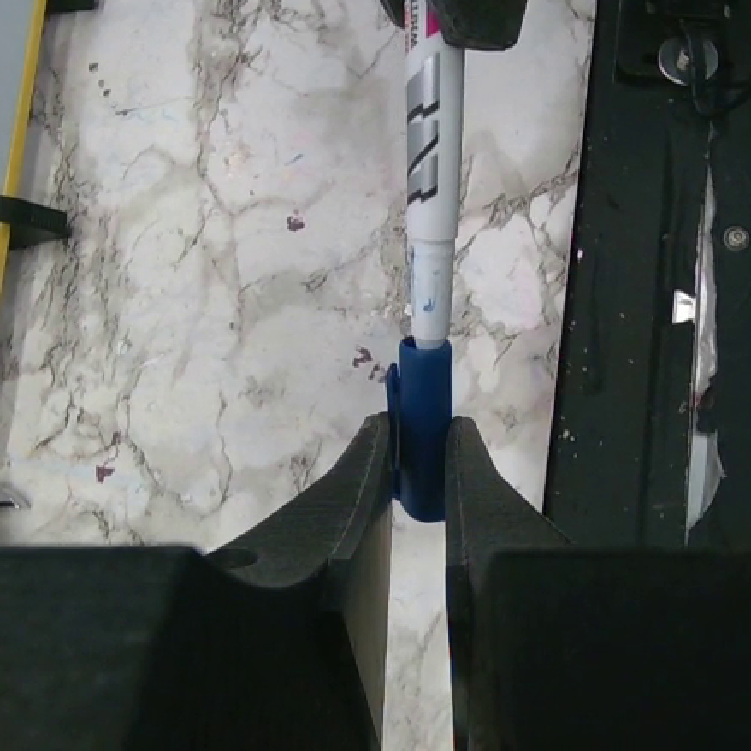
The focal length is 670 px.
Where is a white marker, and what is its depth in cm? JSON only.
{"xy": [435, 65], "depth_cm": 11.0}
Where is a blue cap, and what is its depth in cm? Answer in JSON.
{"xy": [419, 384], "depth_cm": 13.5}
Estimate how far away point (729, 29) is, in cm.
34.1
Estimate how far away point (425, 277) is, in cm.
12.8
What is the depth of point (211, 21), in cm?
37.2
